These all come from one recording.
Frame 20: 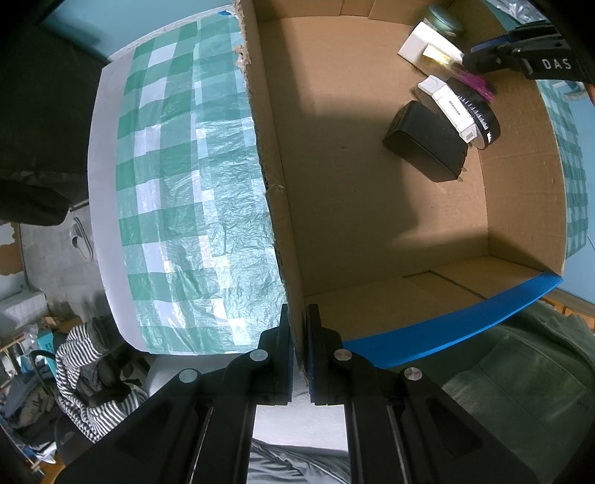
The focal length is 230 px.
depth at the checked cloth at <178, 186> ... 18.5 cm
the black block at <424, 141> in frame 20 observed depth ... 13.9 cm
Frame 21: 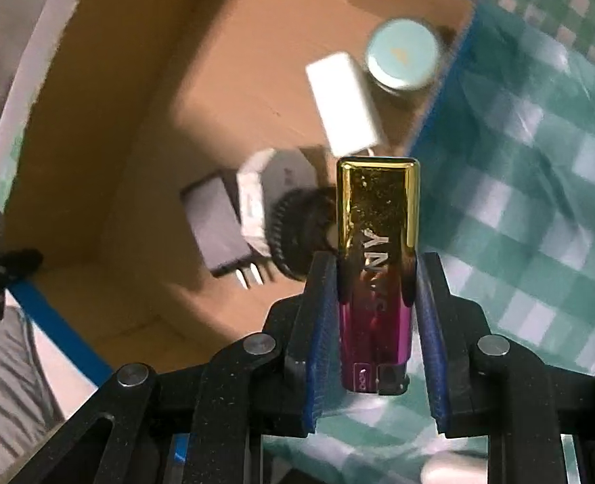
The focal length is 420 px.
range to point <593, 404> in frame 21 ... 6.0 cm
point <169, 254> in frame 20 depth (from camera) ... 19.5 cm
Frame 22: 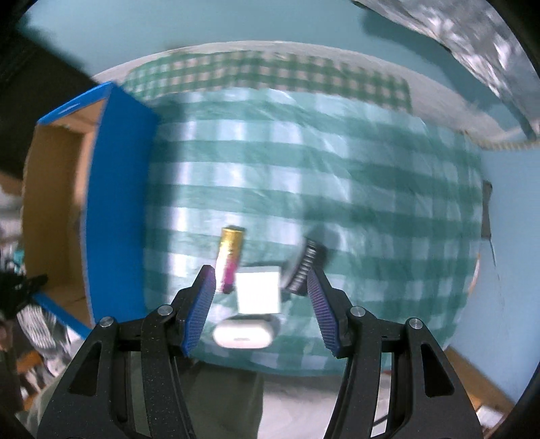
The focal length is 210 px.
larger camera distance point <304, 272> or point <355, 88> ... point <355, 88>
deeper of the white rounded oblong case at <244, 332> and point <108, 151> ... the white rounded oblong case at <244, 332>
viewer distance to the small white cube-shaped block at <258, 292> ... 21.8 cm
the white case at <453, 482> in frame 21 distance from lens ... 26.4 cm
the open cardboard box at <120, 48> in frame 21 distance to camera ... 26.8 cm
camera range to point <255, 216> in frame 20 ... 19.1 cm
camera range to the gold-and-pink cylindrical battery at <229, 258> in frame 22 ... 23.8 cm
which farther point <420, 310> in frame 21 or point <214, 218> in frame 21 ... point <214, 218> in frame 21
